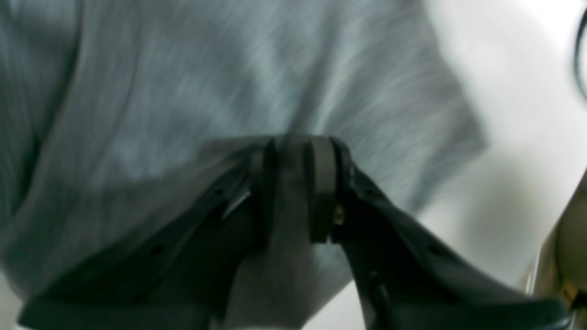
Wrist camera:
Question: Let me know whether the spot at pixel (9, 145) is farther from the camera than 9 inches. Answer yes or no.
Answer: no

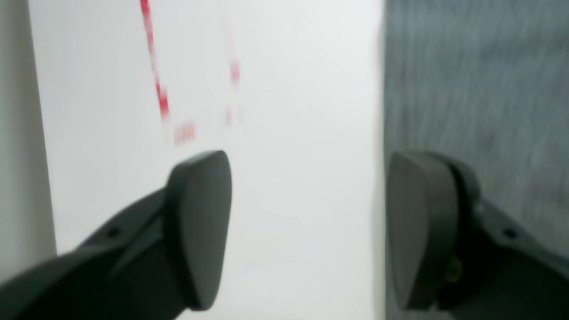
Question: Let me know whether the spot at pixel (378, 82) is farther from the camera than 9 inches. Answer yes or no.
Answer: yes

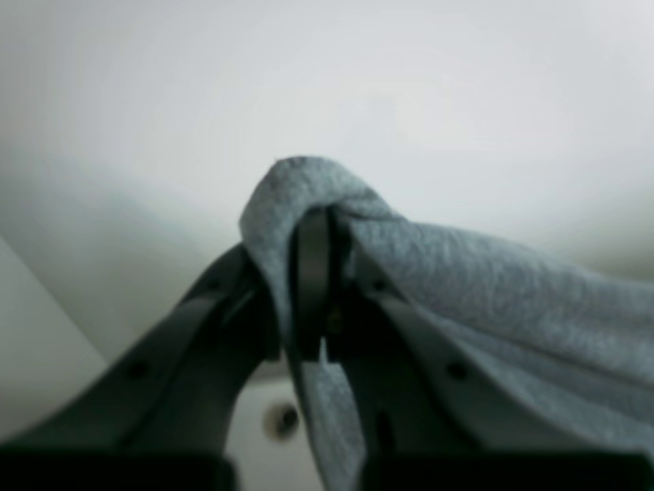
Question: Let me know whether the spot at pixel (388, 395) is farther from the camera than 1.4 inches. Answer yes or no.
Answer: yes

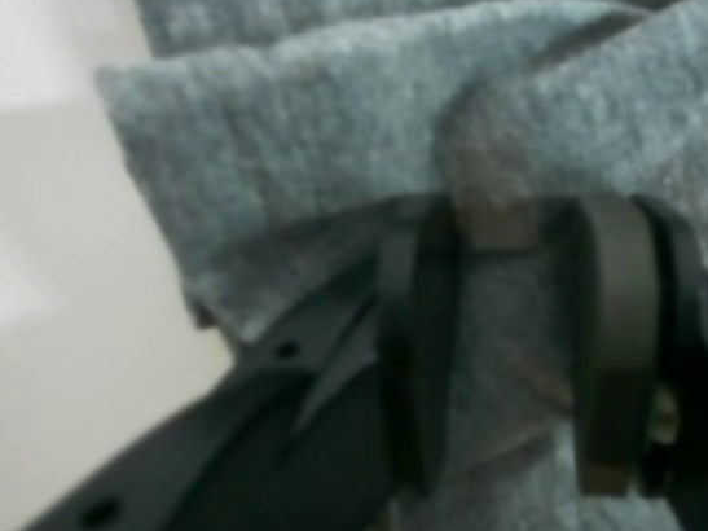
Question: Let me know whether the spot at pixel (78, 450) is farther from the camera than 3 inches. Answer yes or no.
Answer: yes

